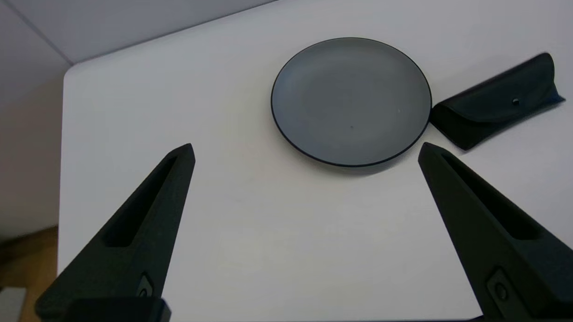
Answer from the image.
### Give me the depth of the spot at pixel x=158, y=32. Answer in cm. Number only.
55.8

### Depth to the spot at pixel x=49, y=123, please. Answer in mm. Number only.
652

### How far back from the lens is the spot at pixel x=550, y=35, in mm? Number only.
459

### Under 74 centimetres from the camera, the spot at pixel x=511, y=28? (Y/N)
Y

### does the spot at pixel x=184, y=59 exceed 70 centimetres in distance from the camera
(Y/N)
N

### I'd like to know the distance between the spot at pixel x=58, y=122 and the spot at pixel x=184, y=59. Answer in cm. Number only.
36.1

